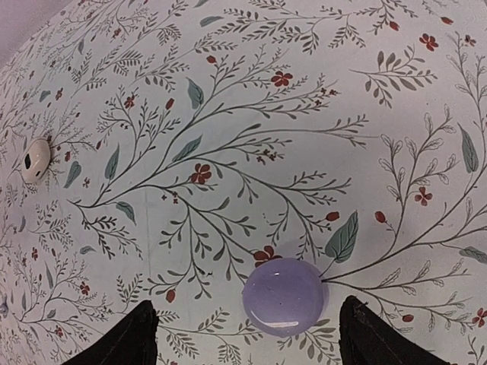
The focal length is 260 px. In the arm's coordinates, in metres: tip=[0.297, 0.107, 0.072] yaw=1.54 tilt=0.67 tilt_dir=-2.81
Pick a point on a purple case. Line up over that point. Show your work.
Purple case: at (283, 296)
Spot straight below the gripper: (271, 285)
Offset right in the image ≈ 0.007 m
Offset up in the image ≈ -0.007 m
Image right, in the arm's axes = (cos(yaw), sin(yaw)) = (cos(1.54), sin(1.54)) = (0.031, 1.000)
Image up, in the arm's axes = (-sin(yaw), cos(yaw)) = (-1.000, 0.031)
Move = offset right × image right + offset up × image up = 0.007 × (0.031, 1.000) + (-0.007) × (-1.000, 0.031) = (0.007, 0.007) m
New position = tip + move = (0.297, 0.107) + (0.007, 0.007) = (0.304, 0.114) m
Distance to move = √(0.007² + 0.007²) = 0.010 m
Already lined up (within 0.02 m)? 0.010 < 0.02, so yes
